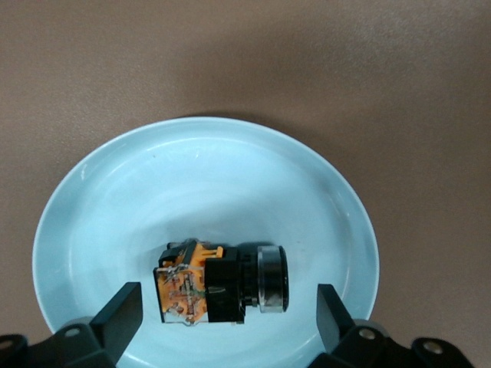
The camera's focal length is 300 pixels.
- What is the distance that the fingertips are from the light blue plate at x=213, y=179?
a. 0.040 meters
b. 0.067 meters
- b.
